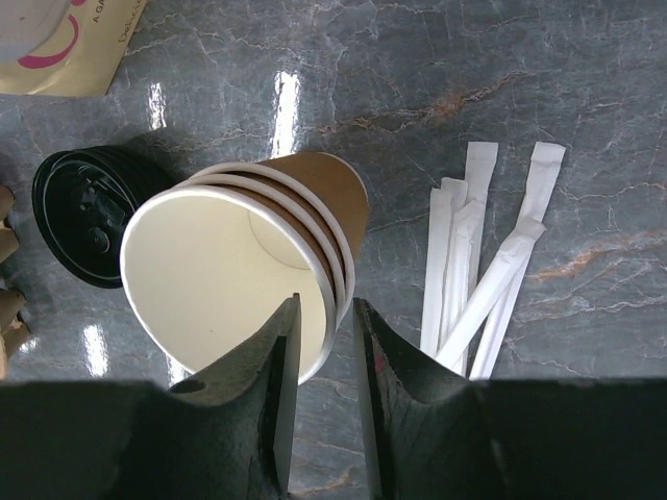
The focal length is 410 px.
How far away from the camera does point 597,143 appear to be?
0.199 meters

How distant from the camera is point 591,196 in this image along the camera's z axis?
0.210 meters

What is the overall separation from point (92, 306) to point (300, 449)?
8.90 inches

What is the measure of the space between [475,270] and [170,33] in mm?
227

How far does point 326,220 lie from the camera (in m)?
0.146

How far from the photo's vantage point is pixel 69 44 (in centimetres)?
19.9

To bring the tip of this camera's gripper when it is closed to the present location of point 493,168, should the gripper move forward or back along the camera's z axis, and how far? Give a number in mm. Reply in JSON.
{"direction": "forward", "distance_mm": 67}

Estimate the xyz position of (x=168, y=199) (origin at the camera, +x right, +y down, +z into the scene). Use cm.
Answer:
(-5.6, -1.8, 14.0)

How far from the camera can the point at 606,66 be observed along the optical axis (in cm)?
18.6

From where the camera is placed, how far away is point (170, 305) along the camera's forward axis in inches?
6.90

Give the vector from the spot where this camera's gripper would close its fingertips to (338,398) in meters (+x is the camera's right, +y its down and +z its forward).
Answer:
(0.007, 0.096, 0.173)

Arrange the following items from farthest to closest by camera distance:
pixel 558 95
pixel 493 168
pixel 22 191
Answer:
pixel 22 191
pixel 493 168
pixel 558 95

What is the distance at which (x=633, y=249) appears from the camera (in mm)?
215

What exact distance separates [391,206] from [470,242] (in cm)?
5.0

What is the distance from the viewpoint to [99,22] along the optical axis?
0.207 meters

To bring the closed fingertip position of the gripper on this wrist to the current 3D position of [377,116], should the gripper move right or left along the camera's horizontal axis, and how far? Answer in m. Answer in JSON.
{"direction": "right", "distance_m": 0.027}

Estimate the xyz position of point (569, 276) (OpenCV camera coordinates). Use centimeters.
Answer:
(13.5, 1.5, 23.0)

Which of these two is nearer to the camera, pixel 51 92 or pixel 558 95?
pixel 558 95

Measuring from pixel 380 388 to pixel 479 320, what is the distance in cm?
17.8

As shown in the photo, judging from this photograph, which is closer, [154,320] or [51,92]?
[154,320]

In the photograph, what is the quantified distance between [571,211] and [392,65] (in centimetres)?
12.3

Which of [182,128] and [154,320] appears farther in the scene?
[182,128]

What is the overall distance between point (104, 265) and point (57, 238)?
3.5cm

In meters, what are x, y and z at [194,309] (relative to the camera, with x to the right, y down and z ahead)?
(-0.062, 0.026, 0.183)

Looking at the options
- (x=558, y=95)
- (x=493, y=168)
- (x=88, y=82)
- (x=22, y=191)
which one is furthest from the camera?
(x=22, y=191)

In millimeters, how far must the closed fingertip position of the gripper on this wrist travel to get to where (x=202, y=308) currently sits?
68

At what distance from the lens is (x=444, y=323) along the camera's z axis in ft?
0.847
